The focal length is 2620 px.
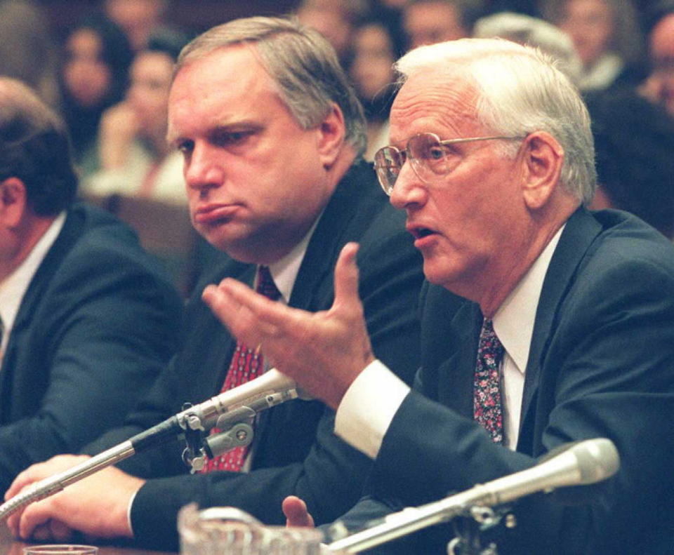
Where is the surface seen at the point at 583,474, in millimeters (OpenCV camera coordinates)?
(292, 233, 3096)

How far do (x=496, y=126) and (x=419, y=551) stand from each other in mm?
742

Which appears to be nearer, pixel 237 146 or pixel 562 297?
pixel 562 297

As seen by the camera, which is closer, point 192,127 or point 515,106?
point 515,106

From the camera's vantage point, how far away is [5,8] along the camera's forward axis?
43.6 feet

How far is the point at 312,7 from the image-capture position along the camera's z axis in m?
12.9

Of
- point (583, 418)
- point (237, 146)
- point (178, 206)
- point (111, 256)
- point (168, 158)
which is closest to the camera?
point (583, 418)

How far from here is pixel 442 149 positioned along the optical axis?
4.55 meters

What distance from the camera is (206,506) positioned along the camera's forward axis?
5.13 meters

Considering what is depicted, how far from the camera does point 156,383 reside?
248 inches

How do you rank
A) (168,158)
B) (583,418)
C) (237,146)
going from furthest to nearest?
(168,158) → (237,146) → (583,418)

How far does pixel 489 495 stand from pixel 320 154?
9.33ft

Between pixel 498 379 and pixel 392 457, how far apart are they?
0.89 metres

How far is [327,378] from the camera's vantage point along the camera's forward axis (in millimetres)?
3701

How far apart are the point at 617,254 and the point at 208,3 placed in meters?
12.4

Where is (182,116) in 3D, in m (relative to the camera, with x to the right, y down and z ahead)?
(-0.34, -0.36, 5.82)

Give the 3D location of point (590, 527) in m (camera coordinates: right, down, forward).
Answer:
(0.37, 0.37, 3.86)

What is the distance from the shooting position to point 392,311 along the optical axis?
17.7 feet

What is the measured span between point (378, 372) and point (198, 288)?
2760mm

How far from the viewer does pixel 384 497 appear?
15.1 ft

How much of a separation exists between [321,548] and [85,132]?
10994mm

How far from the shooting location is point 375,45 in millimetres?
12164
